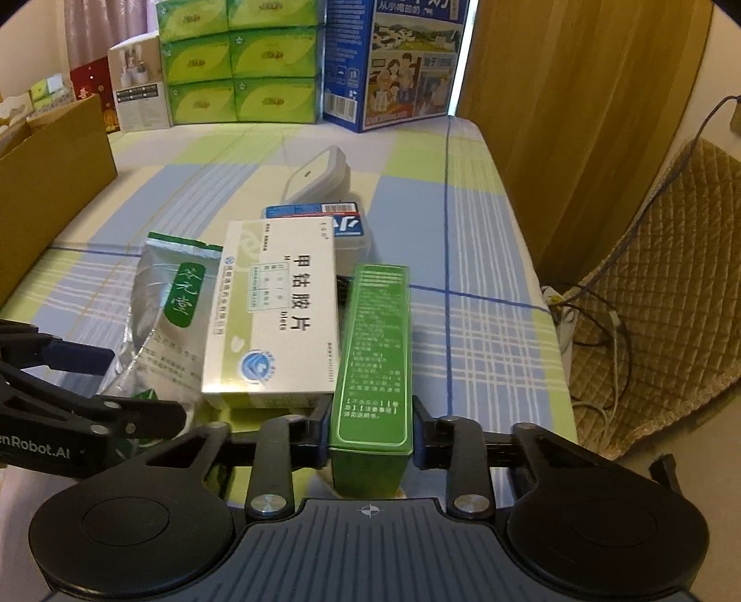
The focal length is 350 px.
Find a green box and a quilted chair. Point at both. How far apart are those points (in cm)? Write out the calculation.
Green box: pixel (373, 366), depth ~ 12.8 cm
Quilted chair: pixel (658, 260), depth ~ 48.7 cm
Difference in the image plane ~ 57.2 cm
Depth difference = 48.7 - 12.8 = 35.9 cm
Distance = sqrt(difference in the image plane**2 + depth difference**2) = sqrt(57.2**2 + 35.9**2) = 67.5 cm
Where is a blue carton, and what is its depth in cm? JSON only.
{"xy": [394, 65], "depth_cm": 39.4}
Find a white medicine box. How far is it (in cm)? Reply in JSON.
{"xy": [273, 315], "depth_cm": 18.0}
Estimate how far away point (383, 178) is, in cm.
36.5
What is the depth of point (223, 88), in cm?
41.3
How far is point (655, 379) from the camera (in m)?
0.460
